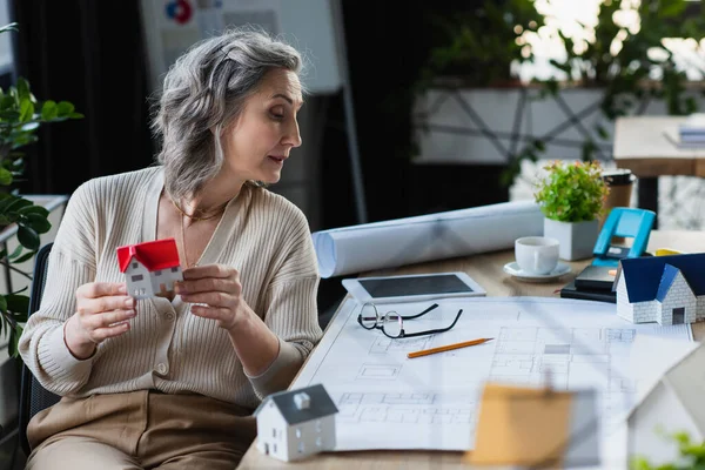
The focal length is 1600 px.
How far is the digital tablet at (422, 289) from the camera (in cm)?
328.6
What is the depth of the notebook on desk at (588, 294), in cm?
319.6
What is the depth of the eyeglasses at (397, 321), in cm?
310.2
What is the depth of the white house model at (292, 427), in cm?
256.7
